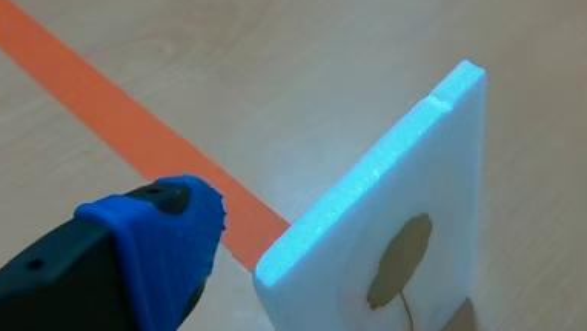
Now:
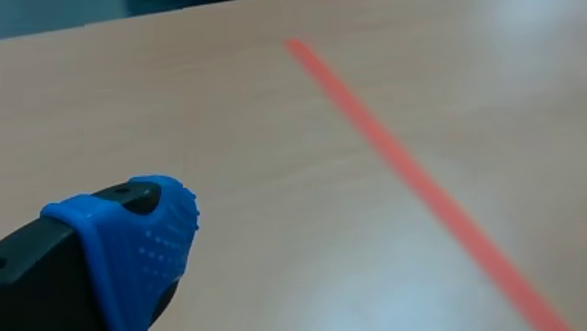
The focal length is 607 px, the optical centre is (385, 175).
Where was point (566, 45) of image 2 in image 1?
out of view
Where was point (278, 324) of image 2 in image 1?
out of view
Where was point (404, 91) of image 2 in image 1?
out of view
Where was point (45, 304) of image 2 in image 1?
on the gripper
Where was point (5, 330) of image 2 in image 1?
on the gripper
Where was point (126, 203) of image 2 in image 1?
on the gripper
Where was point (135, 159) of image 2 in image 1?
out of view
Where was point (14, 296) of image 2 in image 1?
on the gripper
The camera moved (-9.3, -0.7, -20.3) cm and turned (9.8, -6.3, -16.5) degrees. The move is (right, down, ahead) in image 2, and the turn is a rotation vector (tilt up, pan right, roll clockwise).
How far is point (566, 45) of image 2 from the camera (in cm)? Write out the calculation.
Same point in image 1: out of view, so can't triangulate
Estimated depth ~ 61.4 cm
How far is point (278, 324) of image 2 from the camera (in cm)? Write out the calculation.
Same point in image 1: out of view, so can't triangulate
Estimated depth ~ 33.9 cm
